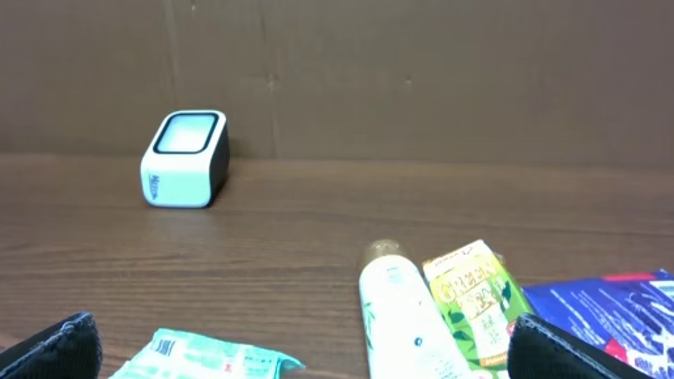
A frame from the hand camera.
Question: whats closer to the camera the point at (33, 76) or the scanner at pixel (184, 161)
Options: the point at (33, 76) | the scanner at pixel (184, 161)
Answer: the scanner at pixel (184, 161)

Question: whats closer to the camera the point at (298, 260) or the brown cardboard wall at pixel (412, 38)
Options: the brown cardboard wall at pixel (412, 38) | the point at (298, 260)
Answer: the point at (298, 260)

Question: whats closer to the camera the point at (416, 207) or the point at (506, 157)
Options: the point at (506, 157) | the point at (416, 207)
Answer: the point at (416, 207)

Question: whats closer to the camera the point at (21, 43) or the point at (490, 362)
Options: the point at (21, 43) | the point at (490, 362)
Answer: the point at (490, 362)

